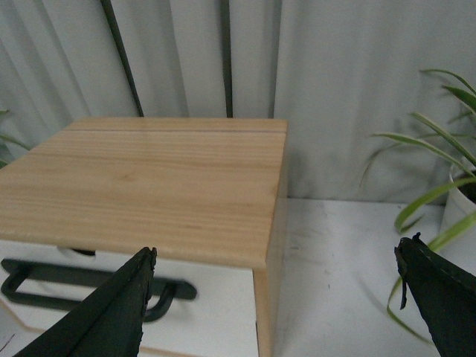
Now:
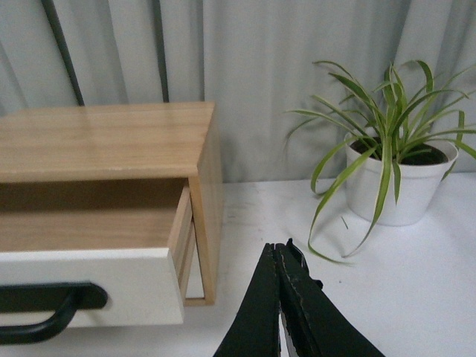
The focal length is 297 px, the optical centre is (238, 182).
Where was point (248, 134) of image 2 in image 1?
[322, 151]
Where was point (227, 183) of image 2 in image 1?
[291, 198]
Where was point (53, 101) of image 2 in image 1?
[112, 107]
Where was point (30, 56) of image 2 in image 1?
[89, 61]
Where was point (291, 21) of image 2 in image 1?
[399, 19]
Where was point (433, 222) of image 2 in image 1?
out of view
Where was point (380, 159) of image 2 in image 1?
out of view
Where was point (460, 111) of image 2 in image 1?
out of view
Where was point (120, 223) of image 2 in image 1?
hidden
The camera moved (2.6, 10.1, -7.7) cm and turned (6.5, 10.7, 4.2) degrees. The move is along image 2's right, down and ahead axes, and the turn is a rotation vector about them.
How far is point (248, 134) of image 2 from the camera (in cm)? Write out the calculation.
Same point in image 1: (322, 151)
Lens distortion: small
Corrected for the turn = (322, 151) rotated by (-6.5, -10.7, -4.2) degrees = (263, 182)
Shift in y = 182 − 134 = 48 px
Pixels from centre = 182 − 182 = 0 px
Depth = (focal length × move down − pixels from centre × move ahead) ÷ shift = (297 × 10.1 − 0 × (-7.7)) ÷ 48 = (2999.7 − 0) ÷ 48 = 2999.7 ÷ 48 = 62.5 cm
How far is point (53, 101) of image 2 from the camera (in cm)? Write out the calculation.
Same point in image 1: (112, 107)
Lens distortion: small
Corrected for the turn = (112, 107) rotated by (-6.5, -10.7, -4.2) degrees = (39, 148)
Shift in y = 148 − 101 = 47 px
Pixels from centre = 148 − 182 = -34 px
Depth = (focal length × move down − pixels from centre × move ahead) ÷ shift = (297 × 10.1 − (-34) × (-7.7)) ÷ 47 = (2999.7 − 261.8) ÷ 47 = 2737.9 ÷ 47 = 58.3 cm
